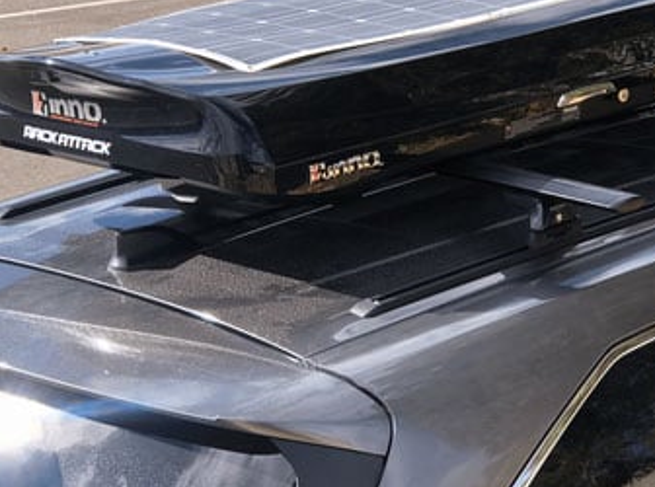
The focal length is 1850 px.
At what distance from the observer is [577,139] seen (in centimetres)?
354

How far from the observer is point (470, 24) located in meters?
3.32

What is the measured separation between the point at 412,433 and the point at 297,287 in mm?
419

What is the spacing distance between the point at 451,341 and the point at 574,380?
194mm

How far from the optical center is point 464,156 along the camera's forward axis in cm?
327

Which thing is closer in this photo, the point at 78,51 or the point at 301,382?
the point at 301,382

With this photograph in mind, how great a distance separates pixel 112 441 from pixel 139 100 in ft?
2.10

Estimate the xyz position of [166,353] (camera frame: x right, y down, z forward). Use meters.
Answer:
(-0.23, 0.16, 2.72)

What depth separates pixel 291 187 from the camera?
114 inches

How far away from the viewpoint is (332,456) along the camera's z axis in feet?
8.36

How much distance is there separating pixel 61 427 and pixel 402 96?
800 millimetres

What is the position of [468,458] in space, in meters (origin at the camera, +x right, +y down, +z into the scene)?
(0.20, 0.31, 2.62)

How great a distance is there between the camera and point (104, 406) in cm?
266

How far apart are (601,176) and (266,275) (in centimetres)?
71

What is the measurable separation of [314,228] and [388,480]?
71 cm

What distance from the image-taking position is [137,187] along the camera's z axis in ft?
11.7

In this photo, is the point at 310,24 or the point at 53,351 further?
the point at 310,24

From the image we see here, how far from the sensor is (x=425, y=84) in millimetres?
3078

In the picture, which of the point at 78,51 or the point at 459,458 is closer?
the point at 459,458

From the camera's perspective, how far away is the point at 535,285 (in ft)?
9.54

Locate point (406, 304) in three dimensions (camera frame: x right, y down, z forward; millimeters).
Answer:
(122, 95, 2858)
